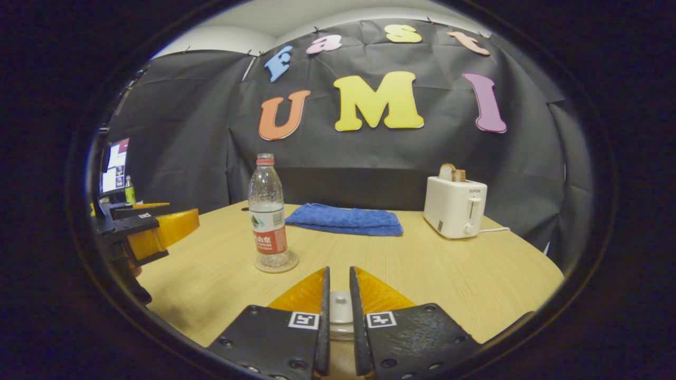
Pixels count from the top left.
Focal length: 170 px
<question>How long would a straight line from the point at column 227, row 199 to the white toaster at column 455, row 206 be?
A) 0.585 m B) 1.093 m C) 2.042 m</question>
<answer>B)</answer>
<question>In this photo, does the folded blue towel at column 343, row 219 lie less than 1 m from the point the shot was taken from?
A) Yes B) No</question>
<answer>A)</answer>
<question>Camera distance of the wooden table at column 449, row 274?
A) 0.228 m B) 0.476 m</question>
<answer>A)</answer>
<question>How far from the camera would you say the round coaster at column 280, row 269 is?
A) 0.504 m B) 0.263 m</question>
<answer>B)</answer>
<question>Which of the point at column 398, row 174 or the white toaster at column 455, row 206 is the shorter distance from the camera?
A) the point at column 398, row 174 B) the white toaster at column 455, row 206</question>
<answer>B)</answer>
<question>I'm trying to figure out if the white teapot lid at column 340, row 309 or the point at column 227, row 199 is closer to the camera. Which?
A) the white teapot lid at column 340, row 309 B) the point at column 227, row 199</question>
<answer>A)</answer>
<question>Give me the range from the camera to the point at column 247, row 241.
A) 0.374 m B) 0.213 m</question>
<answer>A)</answer>
